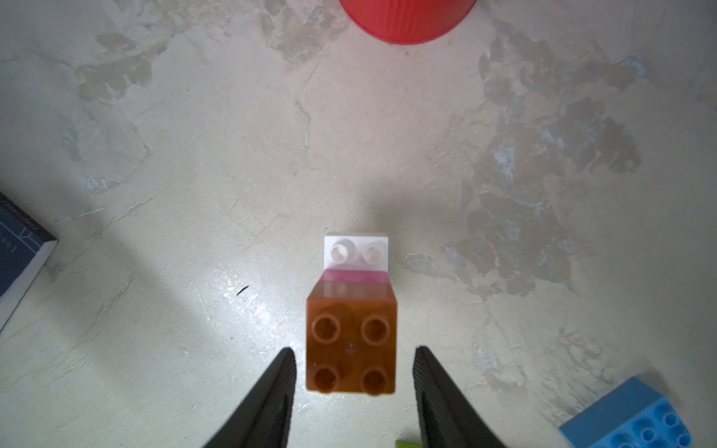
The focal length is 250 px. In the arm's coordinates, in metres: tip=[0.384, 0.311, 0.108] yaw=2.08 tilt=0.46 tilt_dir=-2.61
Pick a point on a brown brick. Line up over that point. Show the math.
Brown brick: at (351, 340)
Where the gripper would land: (356, 365)
Offset right in the image ≈ -0.001 m
Offset up in the image ≈ 0.013 m
Image right, in the arm's axes = (cos(yaw), sin(yaw)) = (cos(2.08), sin(2.08)) = (-0.487, 0.873)
Image up, in the arm's axes = (-sin(yaw), cos(yaw)) = (-0.873, -0.487)
Move = offset right × image right + offset up × image up = -0.001 × (-0.487, 0.873) + 0.013 × (-0.873, -0.487) = (-0.011, -0.007) m
Goal = tip + move = (0.384, 0.311) + (-0.011, -0.007) = (0.373, 0.304) m
Length of the move = √((-0.011)² + (-0.007)²) = 0.013 m
Lined up to begin with (within 0.02 m)? 0.013 < 0.02, so yes
